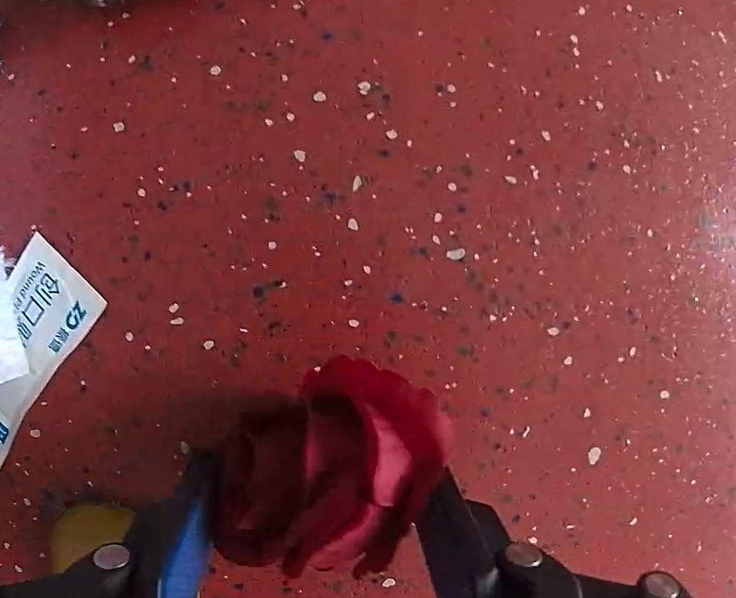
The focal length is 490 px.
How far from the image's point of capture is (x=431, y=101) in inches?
4.79

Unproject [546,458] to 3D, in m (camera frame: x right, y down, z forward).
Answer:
(0.051, 0.043, 0.127)

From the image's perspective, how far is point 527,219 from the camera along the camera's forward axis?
0.12 meters

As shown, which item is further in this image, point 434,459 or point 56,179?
point 56,179

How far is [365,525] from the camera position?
3.48 inches

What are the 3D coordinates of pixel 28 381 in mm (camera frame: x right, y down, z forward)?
(-97, 22, 115)

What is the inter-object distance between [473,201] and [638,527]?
0.12m

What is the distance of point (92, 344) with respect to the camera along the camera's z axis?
117 mm

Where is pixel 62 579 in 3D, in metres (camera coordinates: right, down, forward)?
(-0.050, 0.046, 0.059)

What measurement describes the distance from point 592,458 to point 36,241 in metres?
0.17

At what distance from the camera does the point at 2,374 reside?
11.3 cm

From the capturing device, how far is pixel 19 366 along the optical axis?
0.375 feet

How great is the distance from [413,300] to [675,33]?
0.442 ft

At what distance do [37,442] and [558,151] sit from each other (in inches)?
6.74

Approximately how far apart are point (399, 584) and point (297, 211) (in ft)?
0.35

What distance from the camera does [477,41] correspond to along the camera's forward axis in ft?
0.40

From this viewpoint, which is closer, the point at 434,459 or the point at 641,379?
the point at 434,459

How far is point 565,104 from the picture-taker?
0.408 ft

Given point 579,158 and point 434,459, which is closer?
point 434,459

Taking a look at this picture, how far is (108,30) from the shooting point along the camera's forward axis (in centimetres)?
11.5

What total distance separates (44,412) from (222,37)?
11.8cm
